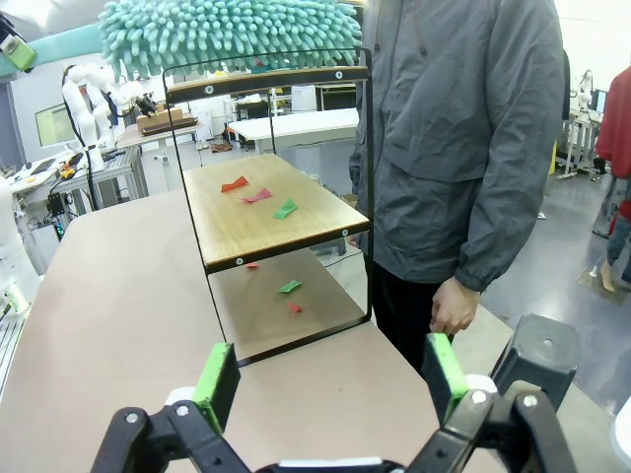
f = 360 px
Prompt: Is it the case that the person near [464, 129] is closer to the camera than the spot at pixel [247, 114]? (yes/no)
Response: Yes.

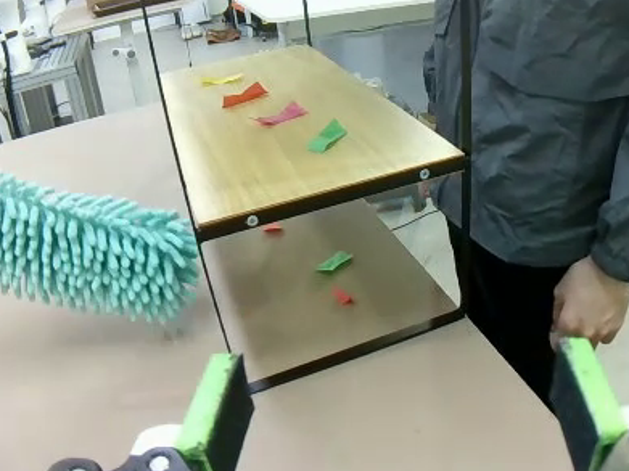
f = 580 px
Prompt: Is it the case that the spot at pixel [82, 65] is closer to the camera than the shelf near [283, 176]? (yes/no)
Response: No.

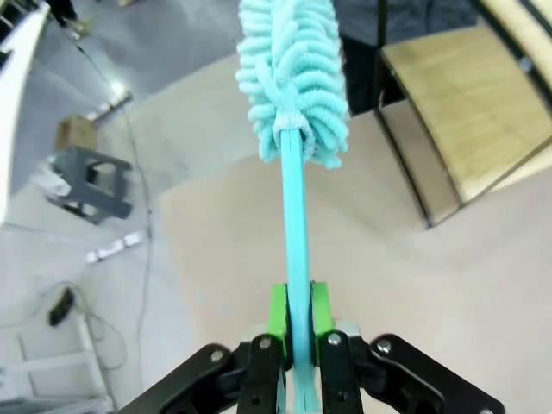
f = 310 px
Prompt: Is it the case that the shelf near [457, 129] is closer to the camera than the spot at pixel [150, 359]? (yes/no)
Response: Yes.

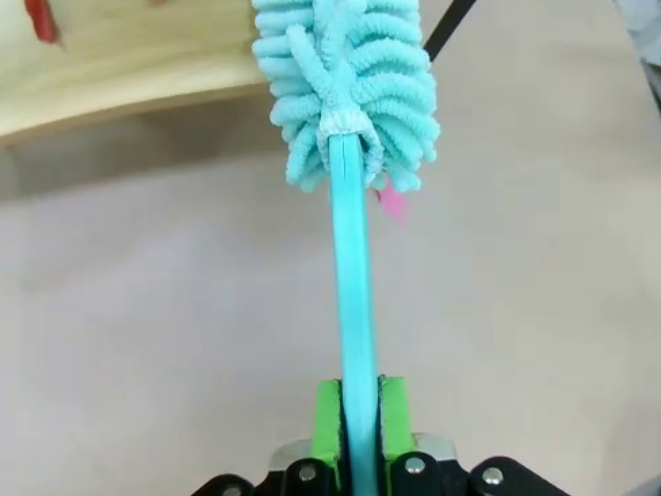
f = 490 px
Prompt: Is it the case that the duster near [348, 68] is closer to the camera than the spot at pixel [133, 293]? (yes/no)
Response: Yes.

